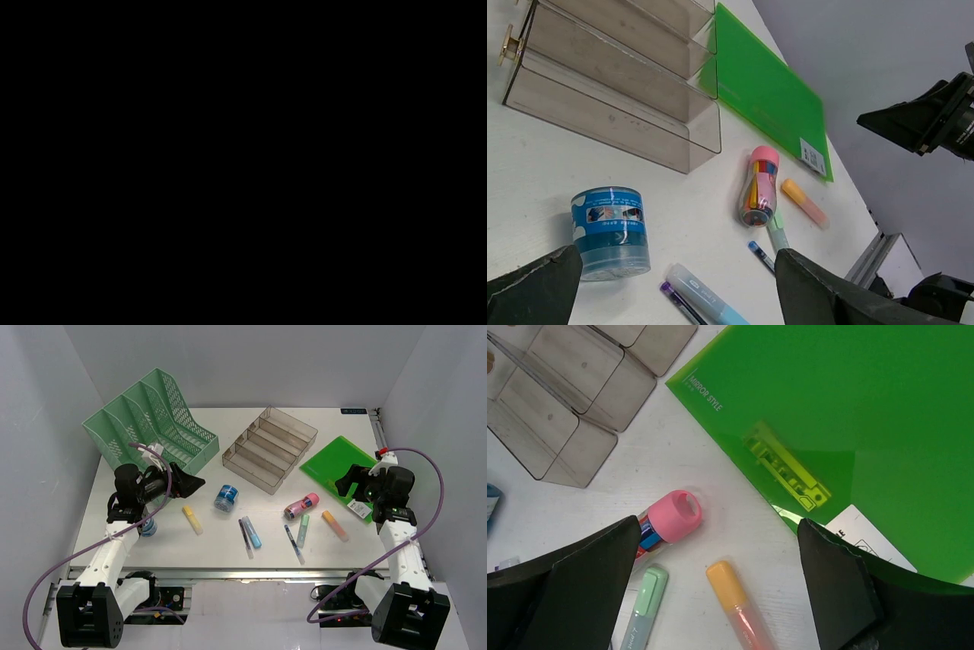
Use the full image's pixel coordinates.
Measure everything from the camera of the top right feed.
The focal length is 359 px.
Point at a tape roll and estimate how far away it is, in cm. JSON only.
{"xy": [611, 232], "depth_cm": 29.4}
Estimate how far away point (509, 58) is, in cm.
34.2
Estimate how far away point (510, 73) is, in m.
0.351
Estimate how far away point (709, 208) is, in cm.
46.0
